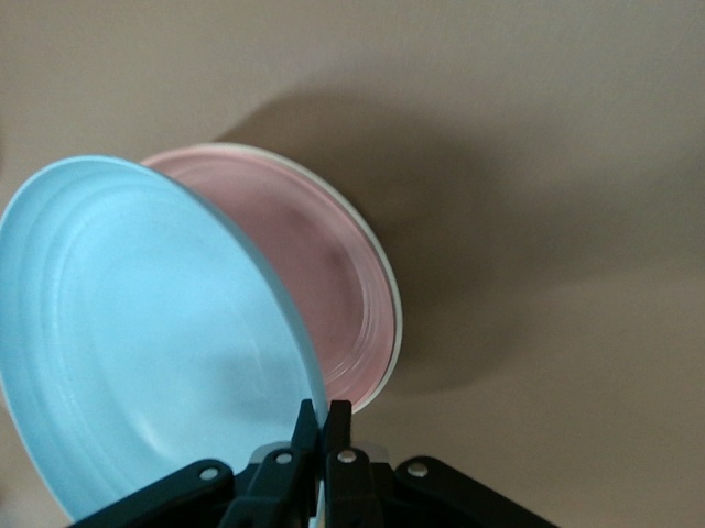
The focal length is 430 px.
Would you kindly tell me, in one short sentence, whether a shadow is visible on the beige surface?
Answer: Yes, a shadow is visible on the beige surface.
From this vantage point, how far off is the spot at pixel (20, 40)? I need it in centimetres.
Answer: 26.6
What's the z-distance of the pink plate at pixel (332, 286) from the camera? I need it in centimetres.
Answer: 23.9
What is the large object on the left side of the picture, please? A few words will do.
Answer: A light blue plate
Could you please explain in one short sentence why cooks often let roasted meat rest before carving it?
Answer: Resting helps the meat keep more of its juices when it is cut.
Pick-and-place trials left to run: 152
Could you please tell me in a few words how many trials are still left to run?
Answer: 152 trials
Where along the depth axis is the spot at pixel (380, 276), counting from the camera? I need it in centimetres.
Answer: 23.0
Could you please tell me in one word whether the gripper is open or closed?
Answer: Closed
